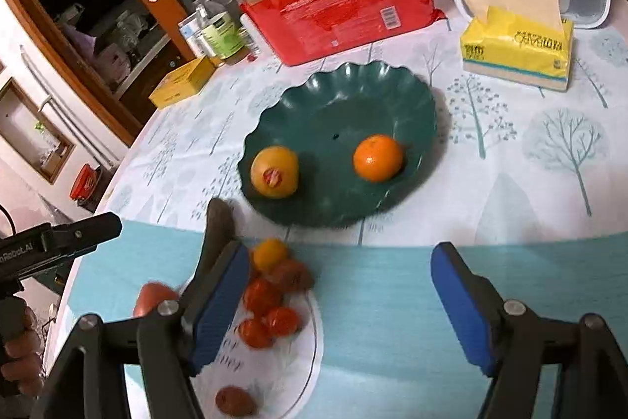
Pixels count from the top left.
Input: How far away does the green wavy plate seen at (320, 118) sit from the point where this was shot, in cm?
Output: 39.0
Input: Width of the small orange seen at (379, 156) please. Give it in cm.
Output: 4.5
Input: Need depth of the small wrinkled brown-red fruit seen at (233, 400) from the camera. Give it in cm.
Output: 18.6
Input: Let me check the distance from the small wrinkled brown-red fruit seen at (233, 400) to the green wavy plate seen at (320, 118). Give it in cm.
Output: 33.6
